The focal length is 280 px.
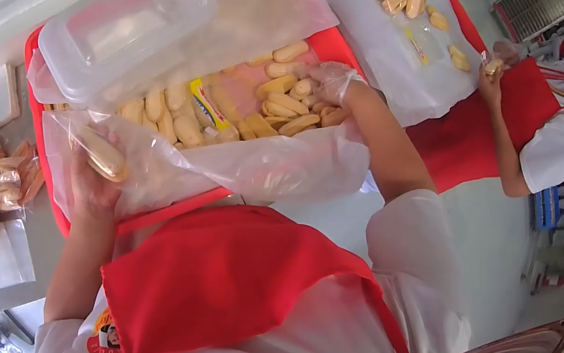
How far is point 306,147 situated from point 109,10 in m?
0.391

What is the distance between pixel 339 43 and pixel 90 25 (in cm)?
47.5

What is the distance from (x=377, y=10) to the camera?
604 millimetres

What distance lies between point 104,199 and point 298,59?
49.0 centimetres

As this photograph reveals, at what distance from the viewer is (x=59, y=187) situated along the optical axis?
313mm

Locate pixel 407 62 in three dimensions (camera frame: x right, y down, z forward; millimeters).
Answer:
(309, -257, 588)

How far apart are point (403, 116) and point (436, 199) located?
0.359 m

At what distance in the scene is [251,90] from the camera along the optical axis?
0.539 m

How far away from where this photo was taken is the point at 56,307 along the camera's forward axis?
25.6cm

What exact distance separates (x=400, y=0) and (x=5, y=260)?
44.24 inches

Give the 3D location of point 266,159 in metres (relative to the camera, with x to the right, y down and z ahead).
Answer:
(-0.023, -0.025, 0.403)

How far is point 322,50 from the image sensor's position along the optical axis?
57.2 centimetres

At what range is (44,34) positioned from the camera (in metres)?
0.249

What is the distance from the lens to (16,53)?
350 mm

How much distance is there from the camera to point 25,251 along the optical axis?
1.195 feet

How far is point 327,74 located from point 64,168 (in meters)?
0.479

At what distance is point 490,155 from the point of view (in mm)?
751

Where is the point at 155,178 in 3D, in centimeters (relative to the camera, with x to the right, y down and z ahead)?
(-18.7, 0.5, 39.0)
